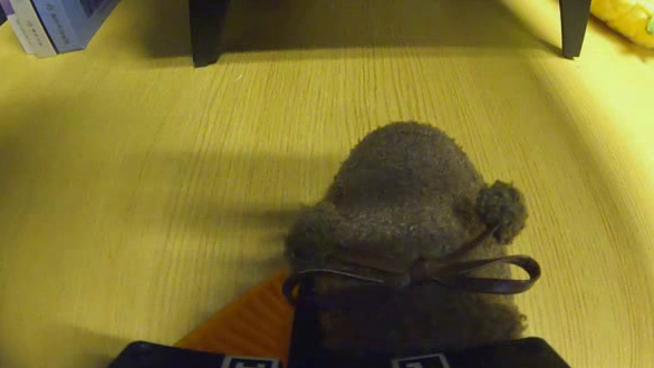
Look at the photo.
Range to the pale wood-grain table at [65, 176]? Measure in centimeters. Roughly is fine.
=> Roughly 19 centimeters.
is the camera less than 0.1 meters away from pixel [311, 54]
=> No.
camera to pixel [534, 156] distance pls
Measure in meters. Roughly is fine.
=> Roughly 0.20 meters.
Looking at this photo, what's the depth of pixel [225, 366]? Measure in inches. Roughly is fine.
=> Roughly 3 inches.
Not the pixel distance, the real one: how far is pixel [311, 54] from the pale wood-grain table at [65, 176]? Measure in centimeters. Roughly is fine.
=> Roughly 21 centimeters.
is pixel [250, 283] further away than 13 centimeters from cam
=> Yes.
